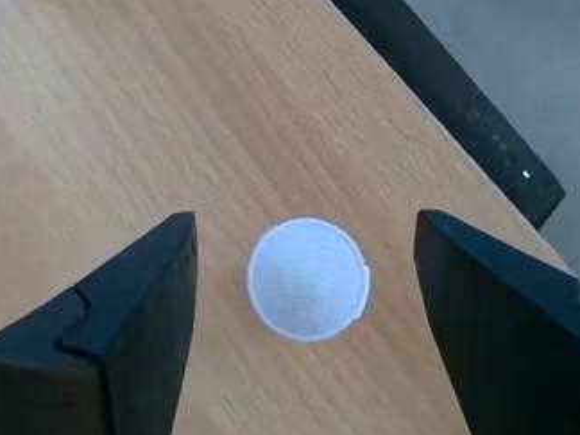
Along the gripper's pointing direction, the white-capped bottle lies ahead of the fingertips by 1 cm.
